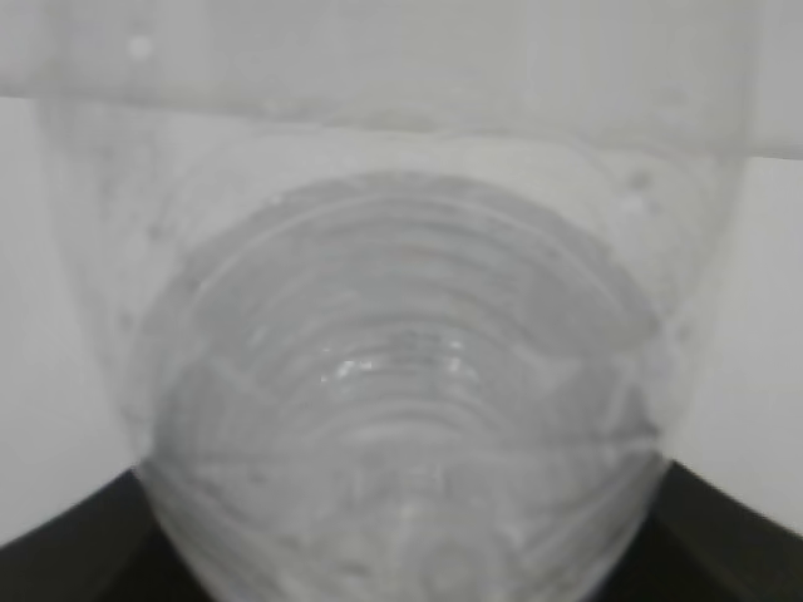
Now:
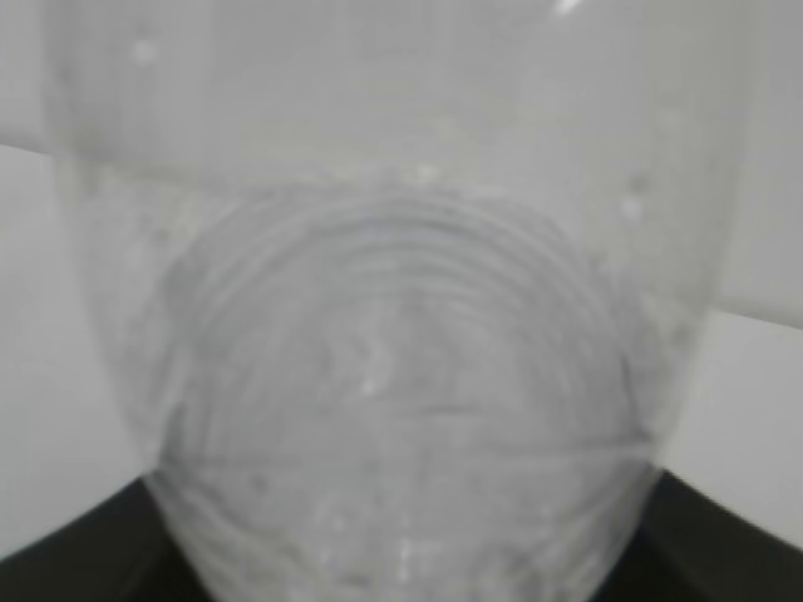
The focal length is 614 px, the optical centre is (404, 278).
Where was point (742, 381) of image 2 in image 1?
[767, 222]
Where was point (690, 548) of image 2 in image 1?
on the gripper
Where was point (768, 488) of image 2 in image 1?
out of view
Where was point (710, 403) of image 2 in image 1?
[734, 247]
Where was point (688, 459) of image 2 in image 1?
[718, 307]
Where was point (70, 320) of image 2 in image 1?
out of view
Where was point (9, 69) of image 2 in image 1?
out of view
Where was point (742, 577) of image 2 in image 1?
on the gripper
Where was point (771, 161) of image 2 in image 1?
out of view
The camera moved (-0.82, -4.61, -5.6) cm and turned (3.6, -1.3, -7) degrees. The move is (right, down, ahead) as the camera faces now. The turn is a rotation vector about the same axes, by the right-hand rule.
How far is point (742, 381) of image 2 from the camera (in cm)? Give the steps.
Same point in image 1: (767, 222)
Lens distortion: small
With the camera's turn undone = (767, 222) rotated by (-3.6, 1.3, 7) degrees = (787, 306)
Shift in y = 306 - 381 = -75 px
Pixels from centre = 306 - 278 = 28 px
Depth = (focal length * move down - pixels from centre * move ahead) / shift = (614 * (-4.61) - 28 * (-5.6)) / (-75) = (-2830.54 - (-156.8)) / (-75) = -2673.74 / (-75) = 35.6 cm
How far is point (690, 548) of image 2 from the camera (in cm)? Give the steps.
Same point in image 1: it moves with the camera, so can't triangulate
Depth by eye ~ 7.1 cm
